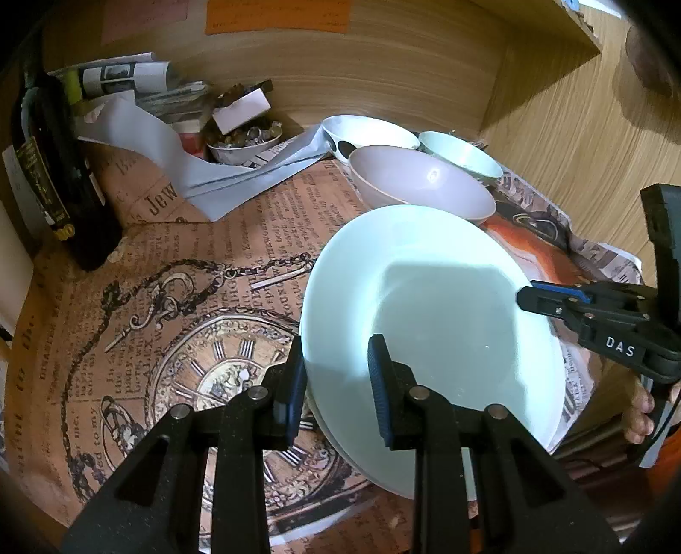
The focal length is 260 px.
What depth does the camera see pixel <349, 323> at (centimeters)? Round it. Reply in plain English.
The photo places pixel <349, 323> at a depth of 13 cm.
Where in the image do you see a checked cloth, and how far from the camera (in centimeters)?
I can't tell, because I don't see any checked cloth.
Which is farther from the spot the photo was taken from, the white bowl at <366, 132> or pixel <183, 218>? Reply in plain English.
Of the white bowl at <366, 132> and pixel <183, 218>, the one sitting further away is the white bowl at <366, 132>.
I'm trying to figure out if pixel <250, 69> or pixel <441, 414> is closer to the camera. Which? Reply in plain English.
Between pixel <441, 414> and pixel <250, 69>, the nearer to the camera turns out to be pixel <441, 414>.
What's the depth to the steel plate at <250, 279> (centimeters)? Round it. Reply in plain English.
I don't see any steel plate in this image.
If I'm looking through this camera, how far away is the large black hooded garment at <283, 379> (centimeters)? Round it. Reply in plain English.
I'd need a view that shows the large black hooded garment, and this one doesn't.
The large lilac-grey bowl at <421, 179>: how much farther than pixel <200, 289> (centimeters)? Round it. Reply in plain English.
Along the depth axis, the large lilac-grey bowl at <421, 179> lies beyond pixel <200, 289> by 12 cm.
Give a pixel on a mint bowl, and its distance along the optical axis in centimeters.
<462, 153>, 39 cm
